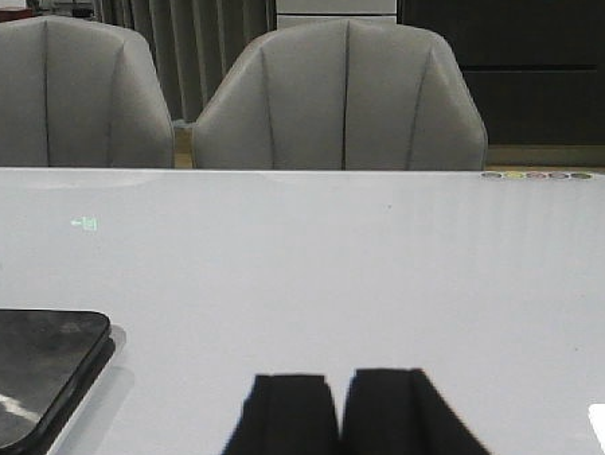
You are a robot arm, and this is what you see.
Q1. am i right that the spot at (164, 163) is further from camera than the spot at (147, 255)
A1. Yes

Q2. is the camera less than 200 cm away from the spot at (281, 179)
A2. Yes

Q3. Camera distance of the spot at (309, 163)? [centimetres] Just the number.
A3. 115.9

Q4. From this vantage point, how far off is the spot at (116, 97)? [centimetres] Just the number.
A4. 113.1

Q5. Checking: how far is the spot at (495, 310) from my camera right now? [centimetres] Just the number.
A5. 52.9

